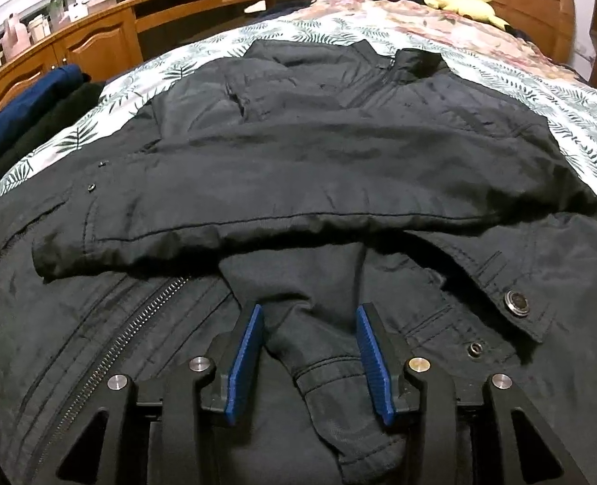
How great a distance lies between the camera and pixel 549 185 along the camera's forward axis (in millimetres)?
152

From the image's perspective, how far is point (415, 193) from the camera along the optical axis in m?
0.153

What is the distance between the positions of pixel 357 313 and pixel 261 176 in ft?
0.312

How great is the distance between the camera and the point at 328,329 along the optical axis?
12.0 cm

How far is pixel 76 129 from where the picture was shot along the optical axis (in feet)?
1.040

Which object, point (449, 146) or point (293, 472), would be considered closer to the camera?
point (293, 472)

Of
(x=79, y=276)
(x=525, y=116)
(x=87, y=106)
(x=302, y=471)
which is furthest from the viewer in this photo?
(x=87, y=106)

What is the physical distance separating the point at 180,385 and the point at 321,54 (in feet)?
1.518

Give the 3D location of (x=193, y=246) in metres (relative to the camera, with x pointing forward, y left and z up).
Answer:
(0.138, 0.053, -0.002)

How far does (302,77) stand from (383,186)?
251 mm

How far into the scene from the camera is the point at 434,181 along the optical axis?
0.156 m

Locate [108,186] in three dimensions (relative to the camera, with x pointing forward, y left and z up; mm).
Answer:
(162, 131, 37)

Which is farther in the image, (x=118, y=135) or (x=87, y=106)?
(x=87, y=106)

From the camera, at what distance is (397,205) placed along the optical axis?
0.483 feet

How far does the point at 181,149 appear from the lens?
18.9cm

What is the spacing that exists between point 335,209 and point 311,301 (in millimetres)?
49

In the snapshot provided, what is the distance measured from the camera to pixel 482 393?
0.061 metres
